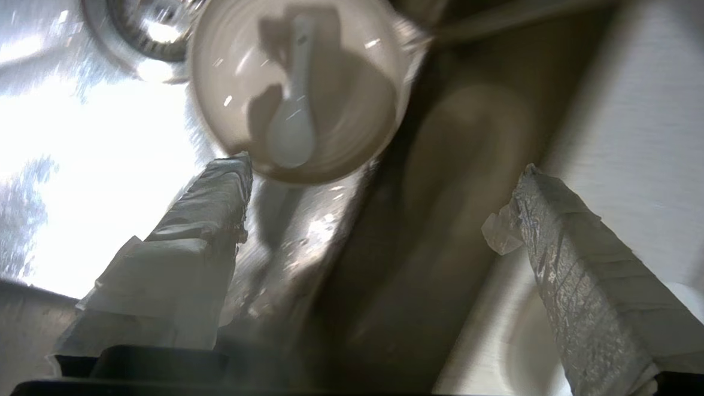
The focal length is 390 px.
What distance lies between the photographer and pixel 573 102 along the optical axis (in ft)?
0.81

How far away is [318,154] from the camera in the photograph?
376 millimetres

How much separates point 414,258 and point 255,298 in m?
0.17

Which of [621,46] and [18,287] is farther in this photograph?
[18,287]

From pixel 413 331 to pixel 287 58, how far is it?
26.5 cm

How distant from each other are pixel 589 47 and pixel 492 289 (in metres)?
0.17

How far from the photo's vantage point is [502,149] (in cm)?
29.2

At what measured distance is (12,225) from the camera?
316 mm

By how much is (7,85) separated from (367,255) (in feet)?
1.11

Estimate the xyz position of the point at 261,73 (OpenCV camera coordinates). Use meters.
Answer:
(-0.083, -0.115, 0.354)

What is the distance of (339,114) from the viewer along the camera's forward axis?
380 mm

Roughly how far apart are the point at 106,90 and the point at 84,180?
3.17 inches

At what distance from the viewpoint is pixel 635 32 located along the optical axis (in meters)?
0.23

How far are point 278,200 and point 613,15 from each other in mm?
301

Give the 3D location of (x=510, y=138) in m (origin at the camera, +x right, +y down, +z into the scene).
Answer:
(0.118, -0.044, 0.287)

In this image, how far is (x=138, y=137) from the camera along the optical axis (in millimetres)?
341

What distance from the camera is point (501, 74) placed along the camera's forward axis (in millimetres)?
310

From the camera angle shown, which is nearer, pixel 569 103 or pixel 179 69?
pixel 569 103

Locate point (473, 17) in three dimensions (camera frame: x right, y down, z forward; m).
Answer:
(0.108, -0.161, 0.343)

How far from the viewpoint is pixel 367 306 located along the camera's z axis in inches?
14.31
